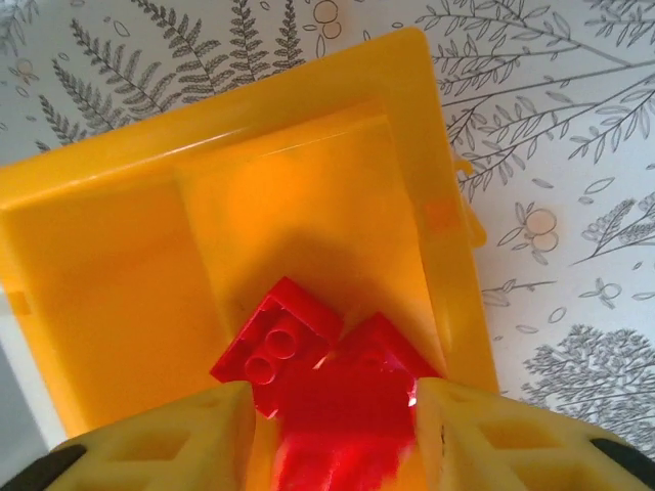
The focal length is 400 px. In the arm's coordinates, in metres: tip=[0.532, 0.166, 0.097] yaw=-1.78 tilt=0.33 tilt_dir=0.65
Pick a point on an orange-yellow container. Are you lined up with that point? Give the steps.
Orange-yellow container: at (148, 232)
Going straight down, the gripper lands at: (377, 291)
Offset right in the picture ≈ -0.082 m
Offset up in the picture ≈ 0.029 m
Picture right, in the arm's axes = (cos(yaw), sin(yaw)) = (cos(-1.78), sin(-1.78)) = (-0.208, -0.978)
Picture up, in the arm's axes = (-sin(yaw), cos(yaw)) = (0.978, -0.208)
Move = offset right × picture right + offset up × picture up = -0.082 × (-0.208, -0.978) + 0.029 × (0.978, -0.208) = (0.045, 0.074) m
Goal = tip + move = (0.532, 0.166) + (0.045, 0.074) = (0.577, 0.240) m
Length of the move = √(0.045² + 0.074²) = 0.087 m
Lined up (within 0.02 m)? 0.087 ≥ 0.02, so no
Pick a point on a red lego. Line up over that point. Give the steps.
Red lego: at (292, 329)
Going straight down, the gripper lands at: (377, 291)
Offset right in the picture ≈ -0.026 m
Offset up in the picture ≈ -0.006 m
Picture right, in the arm's axes = (cos(yaw), sin(yaw)) = (cos(-1.78), sin(-1.78)) = (-0.208, -0.978)
Picture up, in the arm's axes = (-sin(yaw), cos(yaw)) = (0.978, -0.208)
Move = offset right × picture right + offset up × picture up = -0.026 × (-0.208, -0.978) + (-0.006) × (0.978, -0.208) = (0.000, 0.027) m
Goal = tip + move = (0.532, 0.166) + (0.000, 0.027) = (0.532, 0.193) m
Length of the move = √(0.000² + 0.027²) = 0.027 m
Already lined up (within 0.02 m)? 0.027 ≥ 0.02, so no
